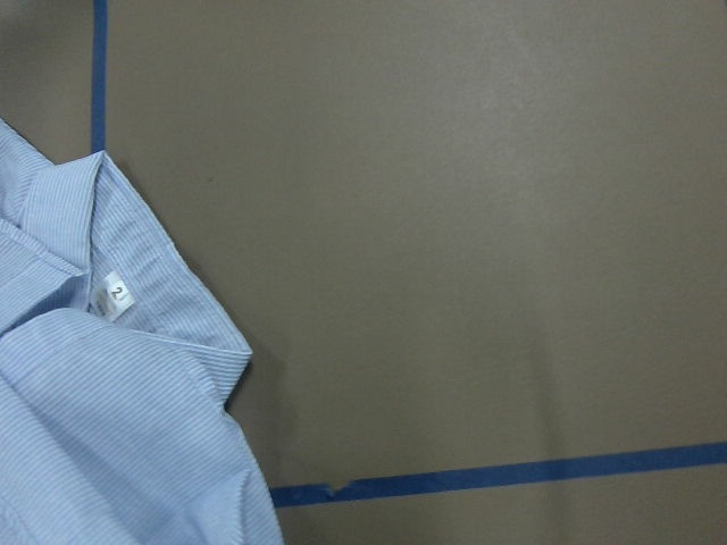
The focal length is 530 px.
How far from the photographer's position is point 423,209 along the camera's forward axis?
30.0 centimetres

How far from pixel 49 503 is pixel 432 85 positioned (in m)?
0.301

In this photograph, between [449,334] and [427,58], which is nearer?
[449,334]

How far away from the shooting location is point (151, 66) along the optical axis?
34.3 cm

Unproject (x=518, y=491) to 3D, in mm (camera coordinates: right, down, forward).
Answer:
(76, 110, 261)

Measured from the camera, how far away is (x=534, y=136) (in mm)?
301

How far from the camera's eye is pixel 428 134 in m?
0.309

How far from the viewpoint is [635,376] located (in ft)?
0.874

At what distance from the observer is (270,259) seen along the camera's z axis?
0.999 feet

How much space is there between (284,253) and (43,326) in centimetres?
13.0

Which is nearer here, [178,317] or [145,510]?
[145,510]

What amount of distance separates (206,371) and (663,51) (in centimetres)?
31.4

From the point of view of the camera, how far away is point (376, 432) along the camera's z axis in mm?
276

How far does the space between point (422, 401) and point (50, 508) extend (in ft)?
0.613

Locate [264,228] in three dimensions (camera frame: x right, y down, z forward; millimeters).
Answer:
(-59, -25, 309)

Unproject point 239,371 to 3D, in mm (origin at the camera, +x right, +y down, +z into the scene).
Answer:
(-68, 55, 283)

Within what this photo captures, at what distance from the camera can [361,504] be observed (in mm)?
269

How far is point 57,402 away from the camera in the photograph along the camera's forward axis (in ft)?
0.858

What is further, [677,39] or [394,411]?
[677,39]

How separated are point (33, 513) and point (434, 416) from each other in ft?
0.654

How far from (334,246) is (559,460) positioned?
0.163 m
